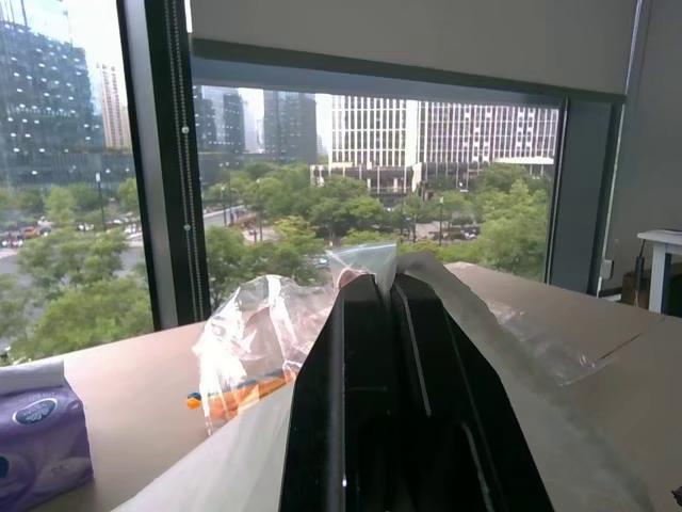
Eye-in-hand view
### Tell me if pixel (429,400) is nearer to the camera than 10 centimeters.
Yes.

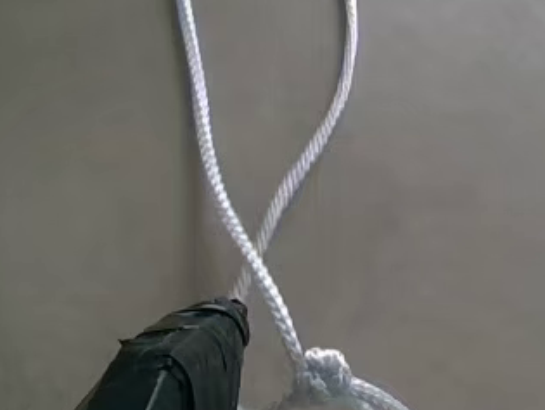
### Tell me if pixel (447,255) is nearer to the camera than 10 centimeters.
No.

